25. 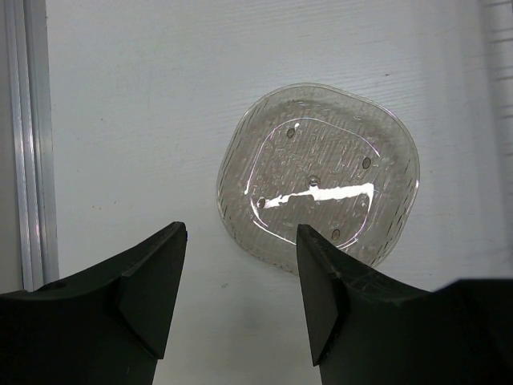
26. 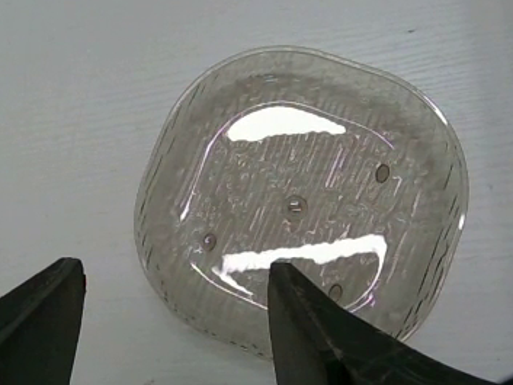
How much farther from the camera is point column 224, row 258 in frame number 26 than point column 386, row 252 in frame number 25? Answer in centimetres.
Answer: 4 cm
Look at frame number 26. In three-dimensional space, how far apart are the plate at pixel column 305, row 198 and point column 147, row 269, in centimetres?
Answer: 8 cm
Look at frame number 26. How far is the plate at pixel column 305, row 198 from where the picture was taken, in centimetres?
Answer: 28 cm
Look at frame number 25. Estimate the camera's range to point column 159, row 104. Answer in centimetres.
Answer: 28 cm
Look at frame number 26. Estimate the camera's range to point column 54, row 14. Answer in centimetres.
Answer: 31 cm
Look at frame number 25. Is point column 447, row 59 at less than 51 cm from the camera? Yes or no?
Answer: yes
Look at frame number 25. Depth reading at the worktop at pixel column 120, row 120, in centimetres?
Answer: 29 cm
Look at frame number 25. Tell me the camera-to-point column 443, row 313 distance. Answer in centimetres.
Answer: 4 cm
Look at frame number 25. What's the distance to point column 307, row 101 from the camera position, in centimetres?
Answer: 26 cm
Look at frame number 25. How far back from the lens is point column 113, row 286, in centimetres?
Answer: 8 cm
